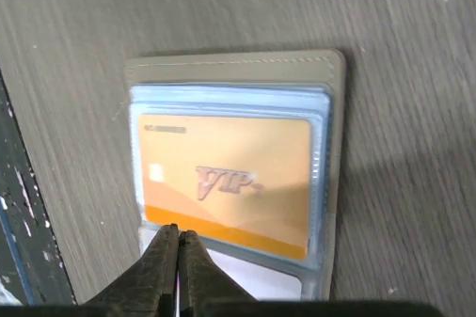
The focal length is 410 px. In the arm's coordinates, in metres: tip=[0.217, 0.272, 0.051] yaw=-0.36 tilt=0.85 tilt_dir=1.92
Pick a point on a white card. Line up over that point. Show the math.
White card: pixel (263, 283)
Spot straight below the gripper: (225, 213)
Error right in the picture ≈ 0.019 m
Error up in the picture ≈ -0.028 m
Picture right, in the arm's axes = (cos(yaw), sin(yaw)) = (cos(-0.36), sin(-0.36)) = (0.936, -0.352)
Picture up, in the arm's axes = (-sin(yaw), cos(yaw)) = (0.352, 0.936)
Move = error right * picture right + error up * picture up = 0.019 * (0.936, -0.352) + (-0.028) * (0.352, 0.936) = (0.008, -0.033) m
Goal = tip + move = (0.217, 0.272) + (0.008, -0.033) = (0.225, 0.239) m
Length of the move = sqrt(0.008^2 + (-0.033)^2) = 0.034 m
Lined up to begin with (within 0.02 m)? 0.034 >= 0.02, so no
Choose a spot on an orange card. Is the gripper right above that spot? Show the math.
Orange card: pixel (226, 184)
Spot straight below the gripper: (225, 213)
Error right in the picture ≈ 0.000 m
Error up in the picture ≈ 0.013 m
Picture right, in the arm's axes = (cos(yaw), sin(yaw)) = (cos(-0.36), sin(-0.36)) = (0.936, -0.352)
Picture up, in the arm's axes = (-sin(yaw), cos(yaw)) = (0.352, 0.936)
Move = error right * picture right + error up * picture up = 0.000 * (0.936, -0.352) + 0.013 * (0.352, 0.936) = (0.005, 0.012) m
Goal = tip + move = (0.217, 0.272) + (0.005, 0.012) = (0.222, 0.284) m
Length of the move = sqrt(0.005^2 + 0.012^2) = 0.013 m
Lined up (within 0.02 m)? 0.013 < 0.02, so yes
